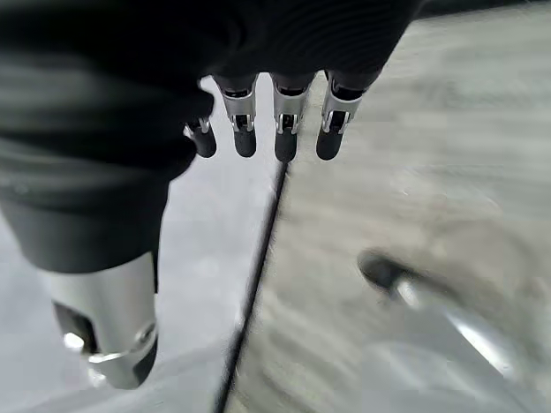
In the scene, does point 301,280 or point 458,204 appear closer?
point 458,204

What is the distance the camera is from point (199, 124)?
0.427 ft

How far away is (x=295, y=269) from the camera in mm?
749

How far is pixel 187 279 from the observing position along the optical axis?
1.781 ft

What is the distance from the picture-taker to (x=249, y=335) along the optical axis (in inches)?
29.53

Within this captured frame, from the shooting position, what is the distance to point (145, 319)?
6.8 centimetres

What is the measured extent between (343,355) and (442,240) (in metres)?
0.33

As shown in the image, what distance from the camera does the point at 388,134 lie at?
690 mm

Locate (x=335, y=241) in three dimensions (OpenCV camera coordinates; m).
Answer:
(0.152, 0.088, 0.704)

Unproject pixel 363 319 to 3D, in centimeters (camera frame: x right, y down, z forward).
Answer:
(19.7, 25.6, 62.5)

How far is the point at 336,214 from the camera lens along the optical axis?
719mm

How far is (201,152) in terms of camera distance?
174 millimetres

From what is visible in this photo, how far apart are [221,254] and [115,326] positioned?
554mm

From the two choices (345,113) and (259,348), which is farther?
(259,348)

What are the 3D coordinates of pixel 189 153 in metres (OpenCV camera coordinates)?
(-0.020, -0.012, 0.065)

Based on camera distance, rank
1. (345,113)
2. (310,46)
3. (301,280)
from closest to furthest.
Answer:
(310,46), (345,113), (301,280)

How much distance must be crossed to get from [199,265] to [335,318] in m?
0.35

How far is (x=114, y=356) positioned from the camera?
0.212 feet

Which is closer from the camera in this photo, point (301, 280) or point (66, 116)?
point (66, 116)

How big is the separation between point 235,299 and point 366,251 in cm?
33.6

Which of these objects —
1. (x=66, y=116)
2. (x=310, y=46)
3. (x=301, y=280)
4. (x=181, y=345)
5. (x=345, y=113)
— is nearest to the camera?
(x=66, y=116)

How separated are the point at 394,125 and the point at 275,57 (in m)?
0.69

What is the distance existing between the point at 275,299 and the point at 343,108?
694mm
